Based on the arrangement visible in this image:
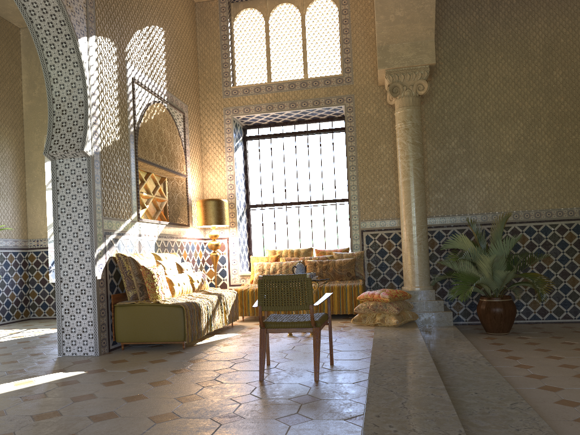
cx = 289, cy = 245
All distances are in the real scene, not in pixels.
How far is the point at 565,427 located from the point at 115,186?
286 inches

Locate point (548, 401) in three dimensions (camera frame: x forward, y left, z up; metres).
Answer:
(5.68, -2.93, -1.77)

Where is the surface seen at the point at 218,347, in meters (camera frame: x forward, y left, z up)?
(8.05, 1.14, -1.64)

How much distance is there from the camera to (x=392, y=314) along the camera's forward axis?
31.0 ft

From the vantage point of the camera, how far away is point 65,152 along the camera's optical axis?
7701 mm

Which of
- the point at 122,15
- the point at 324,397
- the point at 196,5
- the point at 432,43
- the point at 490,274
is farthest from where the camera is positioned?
the point at 196,5

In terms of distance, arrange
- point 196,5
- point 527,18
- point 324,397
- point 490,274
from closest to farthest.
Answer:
point 324,397
point 490,274
point 527,18
point 196,5

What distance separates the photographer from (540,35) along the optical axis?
444 inches

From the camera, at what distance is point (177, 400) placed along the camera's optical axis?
5128 millimetres

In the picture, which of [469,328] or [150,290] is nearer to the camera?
[150,290]

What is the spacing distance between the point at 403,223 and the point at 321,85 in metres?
3.99

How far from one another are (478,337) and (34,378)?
7.79m

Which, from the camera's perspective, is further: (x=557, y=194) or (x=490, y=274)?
(x=557, y=194)

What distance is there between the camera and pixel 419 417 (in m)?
4.26

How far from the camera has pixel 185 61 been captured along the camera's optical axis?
12.0 m

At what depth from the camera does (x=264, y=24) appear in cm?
1273

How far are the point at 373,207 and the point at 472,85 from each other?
3.58m

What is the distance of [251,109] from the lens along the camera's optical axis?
1252 centimetres

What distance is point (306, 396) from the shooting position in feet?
16.5

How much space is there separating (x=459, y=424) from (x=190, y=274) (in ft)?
21.9

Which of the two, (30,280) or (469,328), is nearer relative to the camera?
(469,328)

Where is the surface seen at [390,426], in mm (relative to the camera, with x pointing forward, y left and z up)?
(4077, -817, -1469)

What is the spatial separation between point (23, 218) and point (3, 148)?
1.89m
